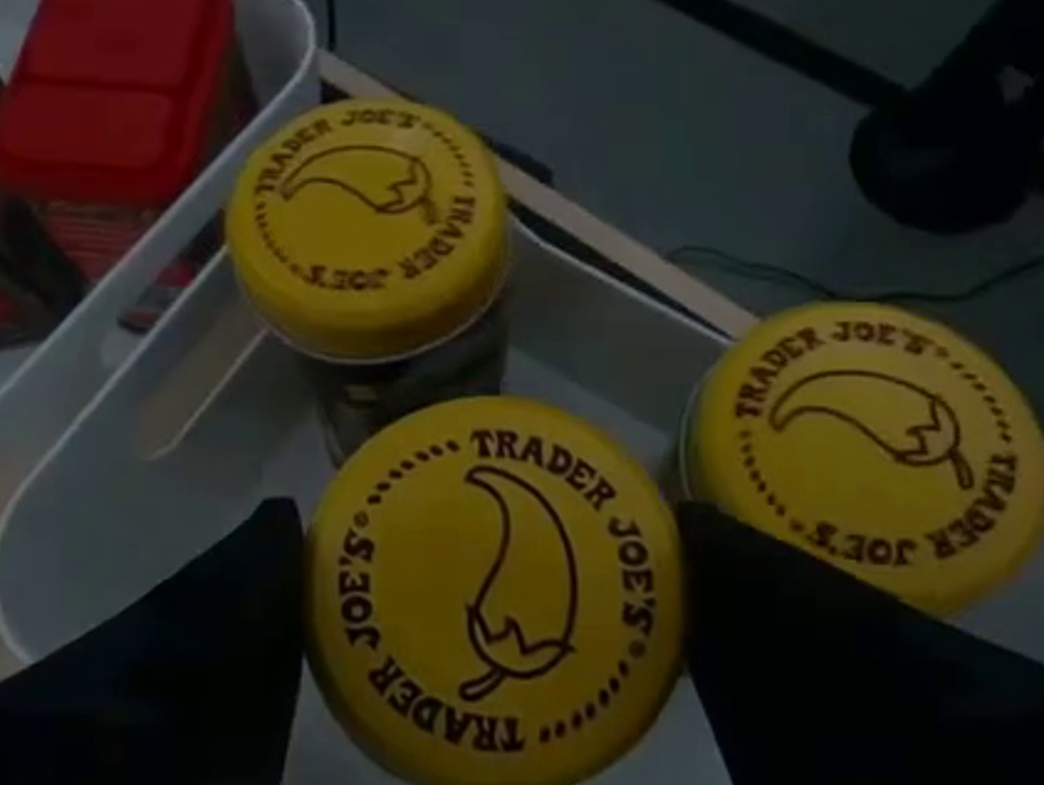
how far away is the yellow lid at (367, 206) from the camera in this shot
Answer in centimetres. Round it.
13 cm
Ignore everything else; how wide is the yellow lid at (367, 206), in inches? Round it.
2 in
